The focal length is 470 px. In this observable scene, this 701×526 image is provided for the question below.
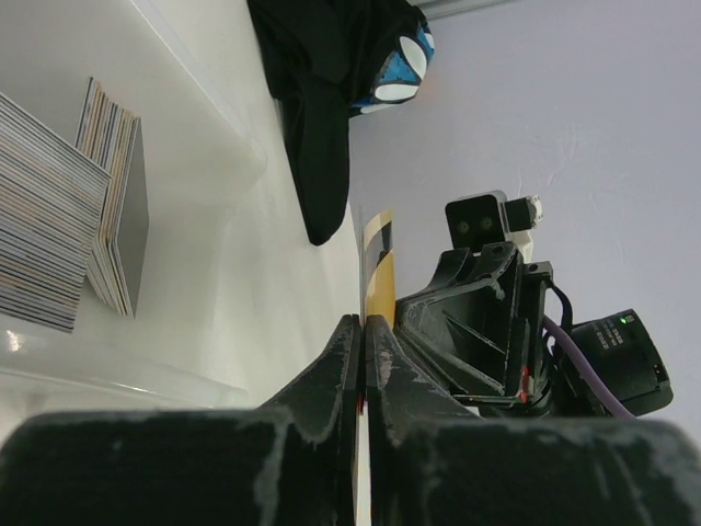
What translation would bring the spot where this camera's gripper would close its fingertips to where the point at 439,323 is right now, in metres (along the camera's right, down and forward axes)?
(0.041, 0.011, 0.087)

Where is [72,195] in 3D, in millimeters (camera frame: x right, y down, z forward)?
(-71, -17, 123)

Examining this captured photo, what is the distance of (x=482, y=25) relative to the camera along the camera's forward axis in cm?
64.9

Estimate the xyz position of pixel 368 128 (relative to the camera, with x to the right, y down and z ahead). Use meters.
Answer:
(0.028, -0.202, 0.714)

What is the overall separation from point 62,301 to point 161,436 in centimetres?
10.2

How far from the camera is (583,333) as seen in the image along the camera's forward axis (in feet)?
1.03

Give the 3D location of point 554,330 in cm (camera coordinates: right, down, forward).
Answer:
(12.9, 4.2, 29.2)

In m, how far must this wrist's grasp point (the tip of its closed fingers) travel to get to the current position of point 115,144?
0.11

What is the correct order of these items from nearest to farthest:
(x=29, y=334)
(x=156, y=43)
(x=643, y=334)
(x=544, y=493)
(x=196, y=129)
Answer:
(x=544, y=493) < (x=29, y=334) < (x=156, y=43) < (x=196, y=129) < (x=643, y=334)

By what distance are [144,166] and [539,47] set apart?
608mm

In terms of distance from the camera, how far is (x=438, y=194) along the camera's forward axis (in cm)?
70.7

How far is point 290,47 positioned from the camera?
43.5 centimetres

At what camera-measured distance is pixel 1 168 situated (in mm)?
106

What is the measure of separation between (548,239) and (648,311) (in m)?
0.17

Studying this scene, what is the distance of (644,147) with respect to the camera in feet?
2.04

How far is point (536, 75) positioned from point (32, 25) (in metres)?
0.64

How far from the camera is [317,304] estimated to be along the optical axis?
491mm

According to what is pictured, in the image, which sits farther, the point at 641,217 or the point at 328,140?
the point at 641,217

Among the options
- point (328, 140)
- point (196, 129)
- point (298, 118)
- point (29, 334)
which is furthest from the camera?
point (328, 140)

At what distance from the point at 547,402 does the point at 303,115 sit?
1.093 ft

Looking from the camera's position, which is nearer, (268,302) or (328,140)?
(268,302)

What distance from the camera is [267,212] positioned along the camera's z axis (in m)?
0.40

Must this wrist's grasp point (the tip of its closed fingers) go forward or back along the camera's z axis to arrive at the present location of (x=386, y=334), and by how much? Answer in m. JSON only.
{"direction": "back", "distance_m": 0.030}

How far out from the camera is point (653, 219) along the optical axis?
637mm

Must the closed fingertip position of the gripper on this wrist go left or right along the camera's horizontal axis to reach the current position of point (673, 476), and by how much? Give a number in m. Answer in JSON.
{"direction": "right", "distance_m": 0.017}

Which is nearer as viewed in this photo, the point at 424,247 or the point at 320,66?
the point at 320,66

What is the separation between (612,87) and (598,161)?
9.9 centimetres
